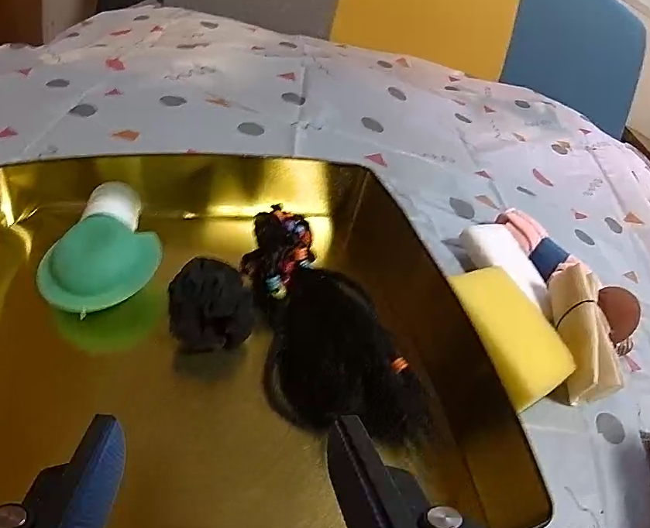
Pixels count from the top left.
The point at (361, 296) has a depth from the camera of 27 cm.
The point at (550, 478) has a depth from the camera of 26 cm.
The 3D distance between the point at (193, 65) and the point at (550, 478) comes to 59 cm.
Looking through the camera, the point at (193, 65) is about 57 cm away.
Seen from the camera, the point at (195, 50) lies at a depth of 60 cm.
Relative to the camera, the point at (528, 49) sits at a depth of 93 cm.
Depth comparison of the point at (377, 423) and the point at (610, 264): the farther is the point at (610, 264).
